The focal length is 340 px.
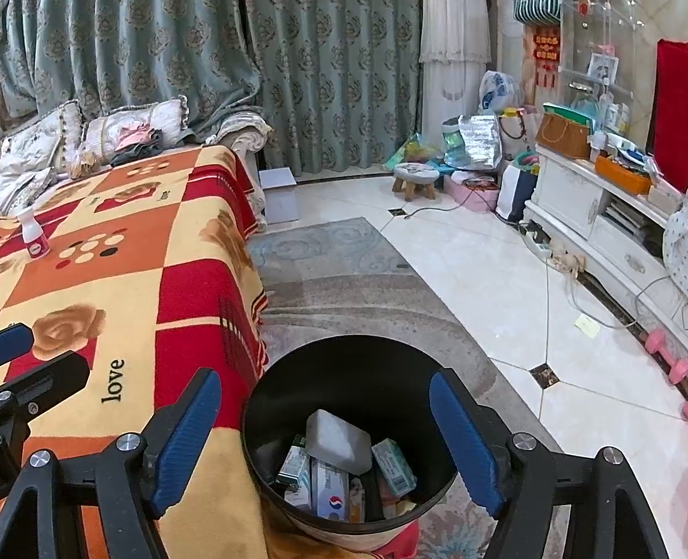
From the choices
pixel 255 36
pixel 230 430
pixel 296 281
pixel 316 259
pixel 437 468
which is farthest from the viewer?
pixel 255 36

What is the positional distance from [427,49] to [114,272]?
2.248 metres

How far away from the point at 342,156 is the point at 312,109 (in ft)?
1.315

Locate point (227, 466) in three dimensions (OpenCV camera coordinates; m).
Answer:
(-0.087, 0.143, 0.217)

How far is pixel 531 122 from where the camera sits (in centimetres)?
152.9

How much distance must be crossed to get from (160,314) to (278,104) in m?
1.914

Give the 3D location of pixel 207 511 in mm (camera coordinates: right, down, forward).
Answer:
(-94, 165, 182)

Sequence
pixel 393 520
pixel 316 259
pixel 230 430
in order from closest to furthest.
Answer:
pixel 393 520 < pixel 230 430 < pixel 316 259

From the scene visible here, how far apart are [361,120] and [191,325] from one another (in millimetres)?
2149

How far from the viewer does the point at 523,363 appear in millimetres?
899

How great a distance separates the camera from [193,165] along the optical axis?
0.841 metres

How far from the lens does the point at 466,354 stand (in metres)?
0.932

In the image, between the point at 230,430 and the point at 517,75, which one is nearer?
the point at 230,430

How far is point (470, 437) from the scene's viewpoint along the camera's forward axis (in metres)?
0.082

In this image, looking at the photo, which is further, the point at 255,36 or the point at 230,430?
the point at 255,36

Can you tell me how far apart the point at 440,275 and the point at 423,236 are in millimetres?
305

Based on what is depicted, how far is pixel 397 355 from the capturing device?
0.341 metres

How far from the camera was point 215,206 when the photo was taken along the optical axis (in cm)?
60.7

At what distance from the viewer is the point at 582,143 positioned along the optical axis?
111.5 centimetres

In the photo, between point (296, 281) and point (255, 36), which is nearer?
point (296, 281)

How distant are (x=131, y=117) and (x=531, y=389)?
6.814ft

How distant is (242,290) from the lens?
558 mm

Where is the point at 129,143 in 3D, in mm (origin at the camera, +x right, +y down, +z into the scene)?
(-949, -625, 1198)
